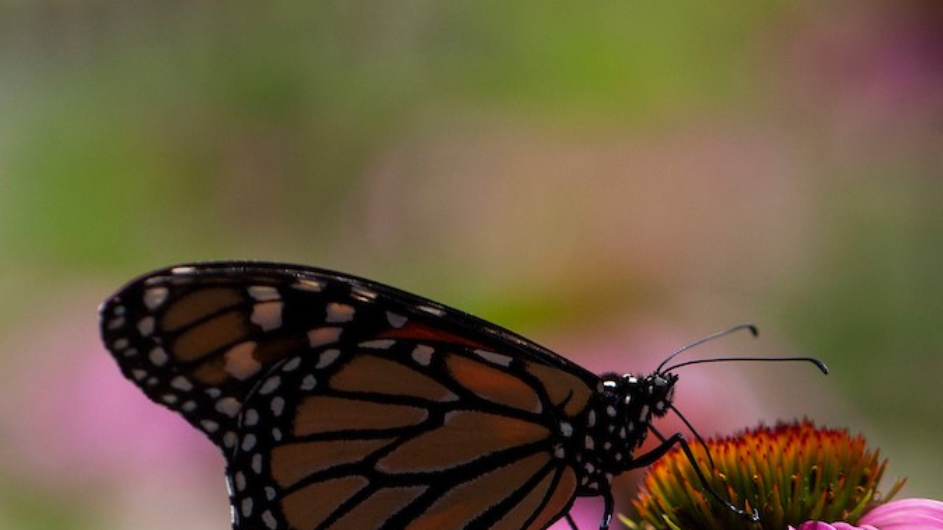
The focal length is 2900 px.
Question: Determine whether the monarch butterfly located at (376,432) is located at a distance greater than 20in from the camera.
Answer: no

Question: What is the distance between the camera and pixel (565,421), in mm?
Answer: approx. 295mm

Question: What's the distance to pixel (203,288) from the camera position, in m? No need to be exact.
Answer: approx. 0.30m

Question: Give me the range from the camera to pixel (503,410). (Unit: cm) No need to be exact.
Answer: approx. 30cm

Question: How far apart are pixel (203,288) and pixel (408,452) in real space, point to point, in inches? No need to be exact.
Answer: approx. 1in

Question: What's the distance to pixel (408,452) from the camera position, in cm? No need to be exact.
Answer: approx. 30cm

